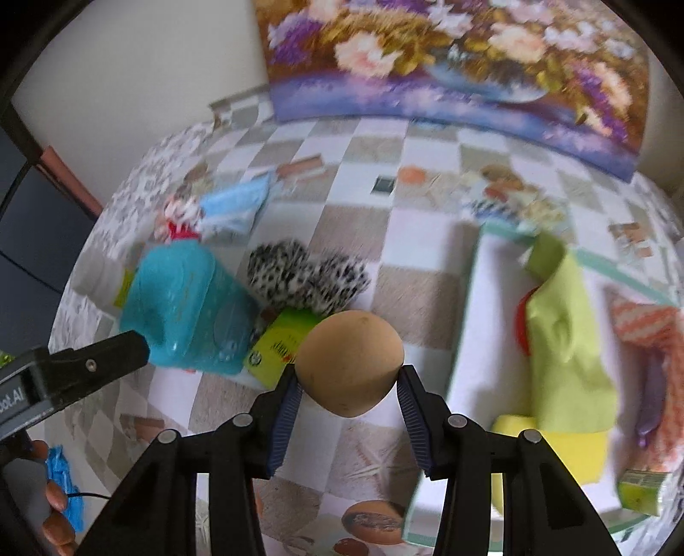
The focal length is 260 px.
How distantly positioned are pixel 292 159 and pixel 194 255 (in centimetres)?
21.2

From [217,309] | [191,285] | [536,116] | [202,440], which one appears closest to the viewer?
[202,440]

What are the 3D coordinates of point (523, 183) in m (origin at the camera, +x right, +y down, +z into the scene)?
(0.196, -0.130, 0.219)

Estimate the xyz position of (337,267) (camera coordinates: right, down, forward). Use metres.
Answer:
(-0.006, -0.023, 0.183)

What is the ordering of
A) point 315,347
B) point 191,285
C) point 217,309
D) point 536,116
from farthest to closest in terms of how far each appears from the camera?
point 536,116, point 217,309, point 191,285, point 315,347

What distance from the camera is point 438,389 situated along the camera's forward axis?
0.552ft

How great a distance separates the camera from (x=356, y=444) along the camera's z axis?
0.164 m

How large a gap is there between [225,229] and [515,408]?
32.3 centimetres

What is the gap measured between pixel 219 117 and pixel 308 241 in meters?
0.412

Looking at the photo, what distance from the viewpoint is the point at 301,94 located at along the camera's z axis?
0.963ft

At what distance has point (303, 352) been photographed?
0.107 metres

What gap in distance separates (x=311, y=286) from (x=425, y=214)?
0.428 feet

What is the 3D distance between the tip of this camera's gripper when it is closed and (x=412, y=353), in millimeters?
70

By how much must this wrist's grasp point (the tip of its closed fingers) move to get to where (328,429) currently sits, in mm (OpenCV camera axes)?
(-14, 55, 42)

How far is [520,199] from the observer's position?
0.213 meters

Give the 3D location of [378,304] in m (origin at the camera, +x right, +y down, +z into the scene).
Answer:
(0.025, 0.003, 0.200)

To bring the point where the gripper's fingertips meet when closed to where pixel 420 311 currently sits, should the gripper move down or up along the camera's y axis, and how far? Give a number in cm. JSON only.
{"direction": "up", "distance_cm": 2.9}

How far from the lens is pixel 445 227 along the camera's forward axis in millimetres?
215

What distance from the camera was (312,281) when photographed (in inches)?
6.81

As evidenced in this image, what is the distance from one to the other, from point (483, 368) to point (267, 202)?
0.264 meters

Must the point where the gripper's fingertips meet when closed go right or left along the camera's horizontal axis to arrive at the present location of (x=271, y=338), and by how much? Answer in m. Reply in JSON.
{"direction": "left", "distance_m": 0.055}

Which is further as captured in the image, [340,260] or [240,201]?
[240,201]

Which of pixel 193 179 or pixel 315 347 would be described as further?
pixel 193 179

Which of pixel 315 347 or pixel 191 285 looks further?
pixel 191 285

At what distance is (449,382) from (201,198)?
1.058 feet

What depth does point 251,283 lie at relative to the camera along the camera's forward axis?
181 millimetres

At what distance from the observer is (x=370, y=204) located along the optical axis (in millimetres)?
239
